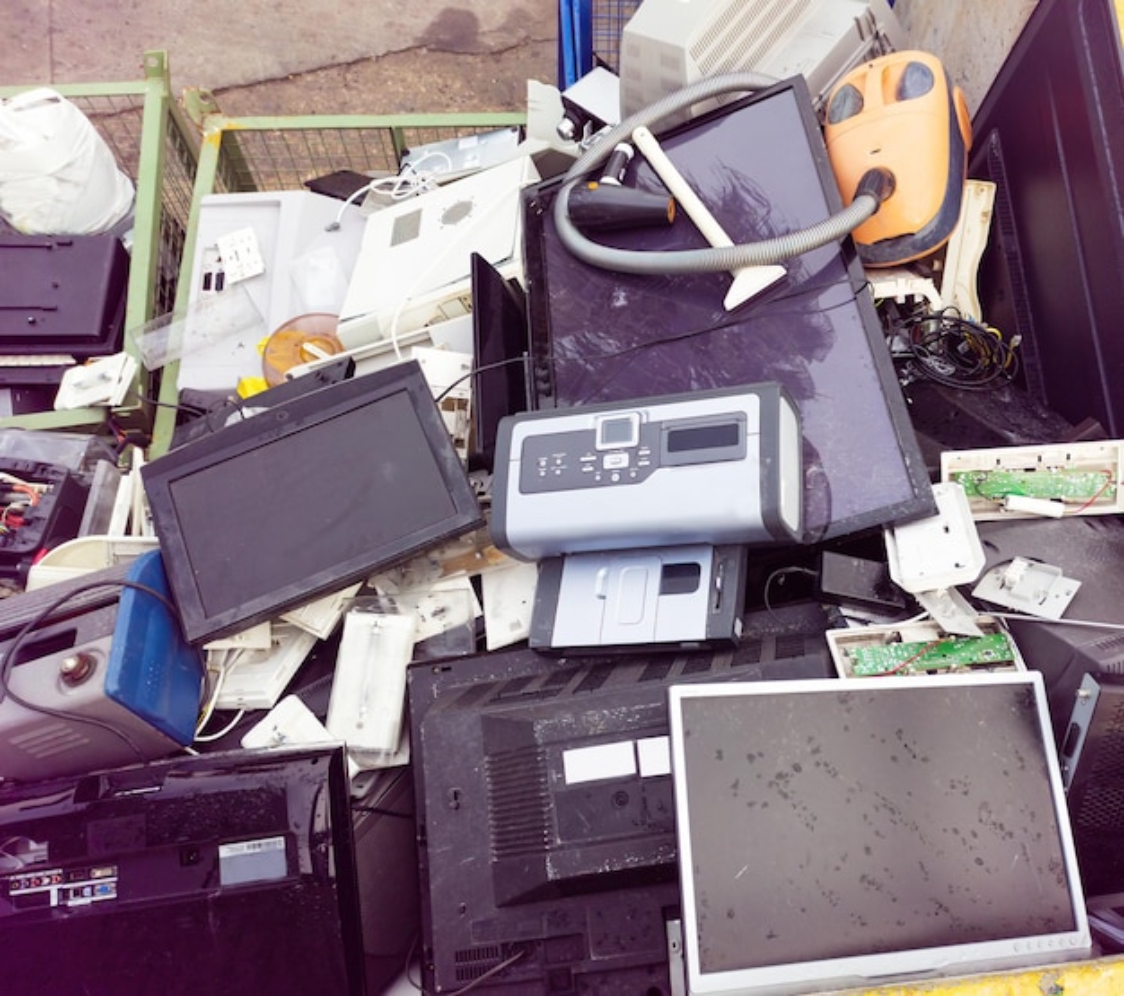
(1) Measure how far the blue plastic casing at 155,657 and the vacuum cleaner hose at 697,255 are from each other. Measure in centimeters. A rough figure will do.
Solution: 102
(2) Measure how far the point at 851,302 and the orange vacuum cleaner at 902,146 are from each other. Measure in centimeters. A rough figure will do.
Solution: 32
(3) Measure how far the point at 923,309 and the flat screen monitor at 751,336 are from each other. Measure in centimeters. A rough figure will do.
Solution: 36
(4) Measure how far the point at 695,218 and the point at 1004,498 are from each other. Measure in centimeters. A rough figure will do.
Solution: 64
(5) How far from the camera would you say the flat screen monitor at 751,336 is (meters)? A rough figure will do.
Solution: 2.14
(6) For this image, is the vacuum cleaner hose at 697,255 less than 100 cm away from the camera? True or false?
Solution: false
